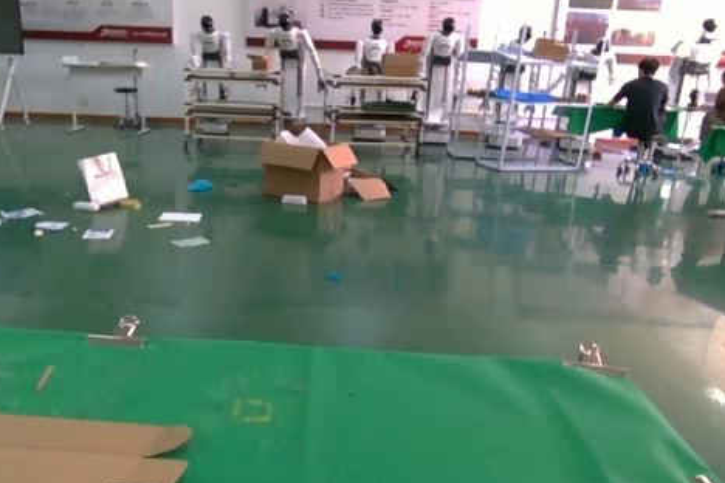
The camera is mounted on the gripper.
[INFO] object width the box at pixel <296, 171>: 0.3 meters
[INFO] camera-to-box at pixel <296, 171> distance: 4.3 meters
[INFO] length estimate for the box at pixel <296, 171>: 0.6 meters
